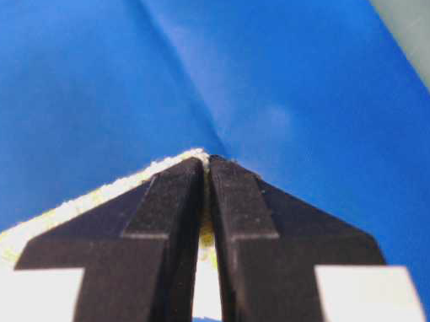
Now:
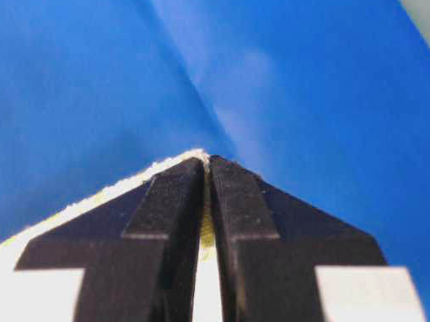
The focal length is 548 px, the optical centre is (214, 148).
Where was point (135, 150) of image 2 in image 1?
hidden
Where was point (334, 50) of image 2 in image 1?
[351, 108]
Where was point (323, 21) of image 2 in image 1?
[340, 82]
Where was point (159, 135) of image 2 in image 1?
hidden
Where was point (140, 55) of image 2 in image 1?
[170, 107]
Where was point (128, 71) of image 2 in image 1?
[158, 122]
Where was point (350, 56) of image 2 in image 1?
[366, 115]
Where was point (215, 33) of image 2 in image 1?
[240, 89]
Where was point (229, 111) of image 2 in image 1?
[252, 162]
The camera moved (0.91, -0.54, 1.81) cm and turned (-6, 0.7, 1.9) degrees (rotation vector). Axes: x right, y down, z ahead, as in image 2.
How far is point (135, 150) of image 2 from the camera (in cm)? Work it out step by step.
Same point in image 1: hidden, so can't triangulate
Depth ~ 28.4 cm
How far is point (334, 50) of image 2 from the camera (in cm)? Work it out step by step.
Same point in image 1: (351, 108)
Lens distortion: small
Corrected for the turn = (351, 108) rotated by (6, -0.7, -1.9) degrees = (343, 45)
Shift in x = 343 - 334 = 9 px, too small to triangulate
Depth ~ 29.7 cm
